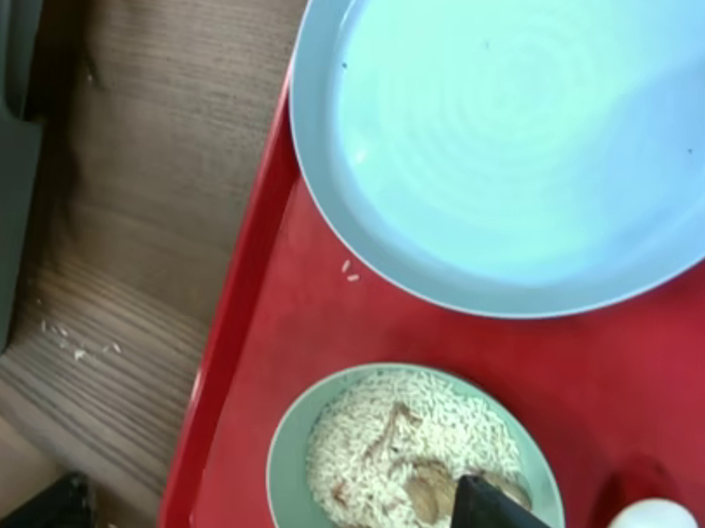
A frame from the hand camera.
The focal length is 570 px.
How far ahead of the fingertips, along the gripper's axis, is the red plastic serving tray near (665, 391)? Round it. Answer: 12 cm
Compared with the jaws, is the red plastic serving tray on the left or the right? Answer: right
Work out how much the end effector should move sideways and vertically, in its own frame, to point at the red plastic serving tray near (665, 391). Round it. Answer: right: 16 cm; down: 6 cm
